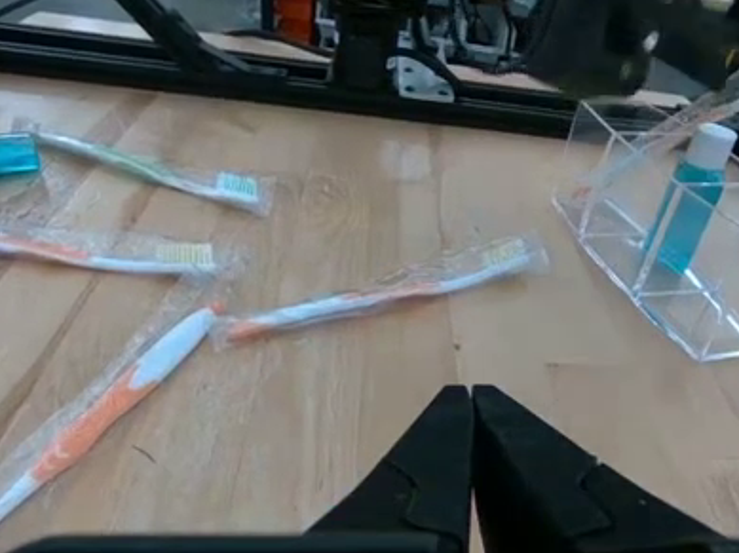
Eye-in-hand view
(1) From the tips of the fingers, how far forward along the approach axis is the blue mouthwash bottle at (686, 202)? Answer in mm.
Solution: ~270 millimeters
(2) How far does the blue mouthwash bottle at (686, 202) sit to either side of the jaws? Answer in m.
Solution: right by 0.155 meters
